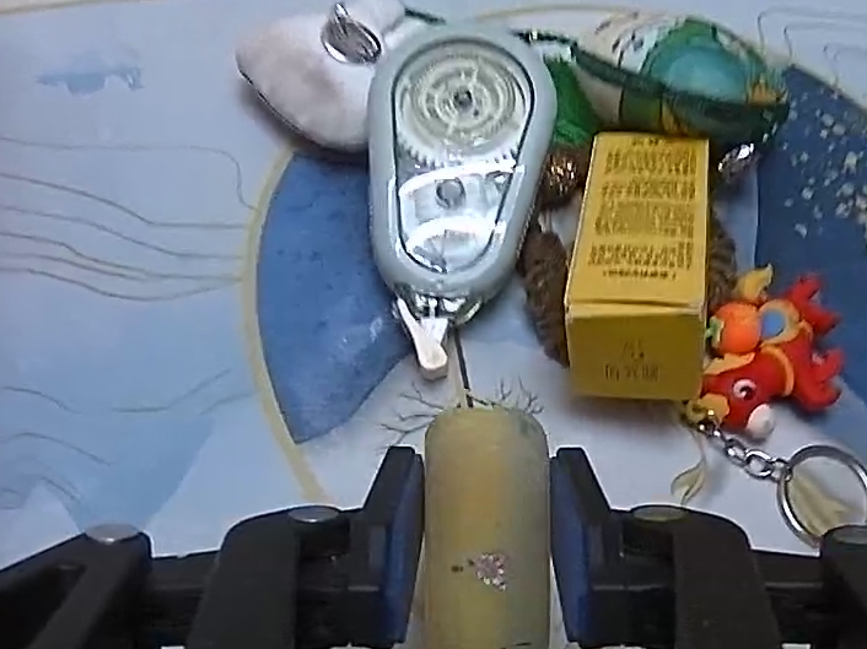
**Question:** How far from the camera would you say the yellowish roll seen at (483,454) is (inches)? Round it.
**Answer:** 6 in

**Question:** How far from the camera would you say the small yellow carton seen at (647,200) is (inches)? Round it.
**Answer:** 9 in

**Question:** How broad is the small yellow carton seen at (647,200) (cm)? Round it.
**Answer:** 3 cm

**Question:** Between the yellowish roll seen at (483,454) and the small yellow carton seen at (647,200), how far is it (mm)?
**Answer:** 94 mm

